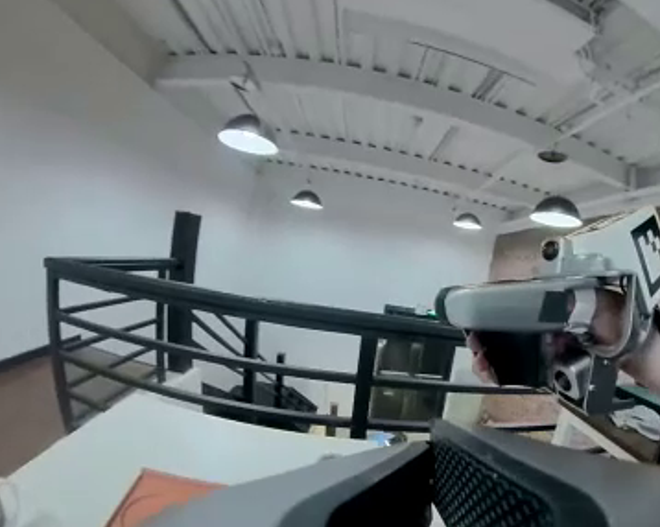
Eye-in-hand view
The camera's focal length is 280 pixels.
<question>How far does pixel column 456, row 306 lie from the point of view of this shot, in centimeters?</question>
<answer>The camera is 16.1 centimeters from pixel column 456, row 306.</answer>
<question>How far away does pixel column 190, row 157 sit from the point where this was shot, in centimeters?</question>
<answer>360.0 centimeters, roughly.</answer>
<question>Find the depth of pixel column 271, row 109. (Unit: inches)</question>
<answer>The camera is 144.4 inches from pixel column 271, row 109.</answer>
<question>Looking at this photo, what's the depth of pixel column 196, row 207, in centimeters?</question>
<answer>Somewhere near 392.2 centimeters.</answer>
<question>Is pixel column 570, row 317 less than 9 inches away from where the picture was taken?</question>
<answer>yes</answer>
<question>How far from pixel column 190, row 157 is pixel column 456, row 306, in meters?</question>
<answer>Just about 4.171 meters.</answer>
